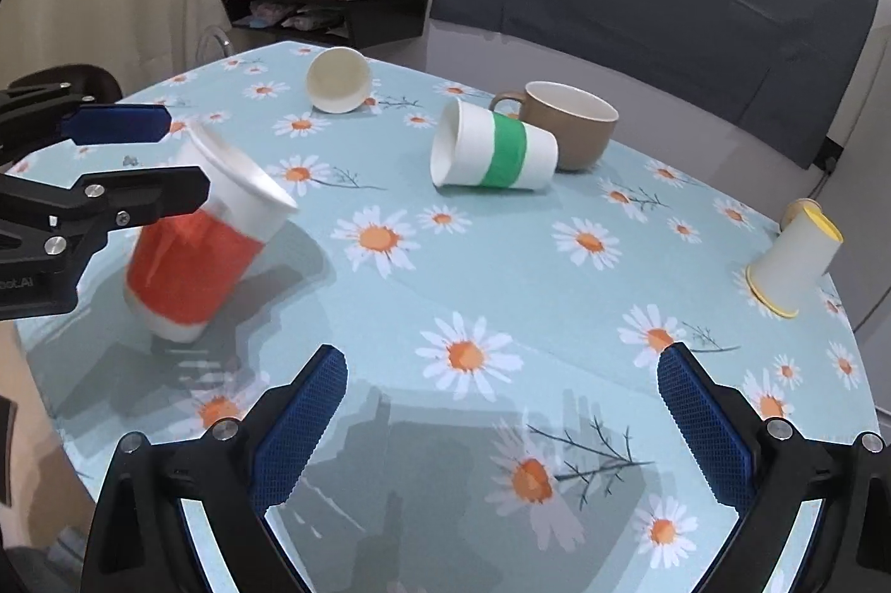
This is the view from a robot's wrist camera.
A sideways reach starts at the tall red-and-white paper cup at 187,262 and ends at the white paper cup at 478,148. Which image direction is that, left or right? Right.
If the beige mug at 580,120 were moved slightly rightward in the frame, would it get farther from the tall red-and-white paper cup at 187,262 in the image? Yes.
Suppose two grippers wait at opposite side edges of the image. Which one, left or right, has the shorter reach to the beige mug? Right.
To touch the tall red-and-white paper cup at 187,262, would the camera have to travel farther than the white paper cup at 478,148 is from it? No.
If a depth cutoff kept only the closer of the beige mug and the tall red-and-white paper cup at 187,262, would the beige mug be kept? No.
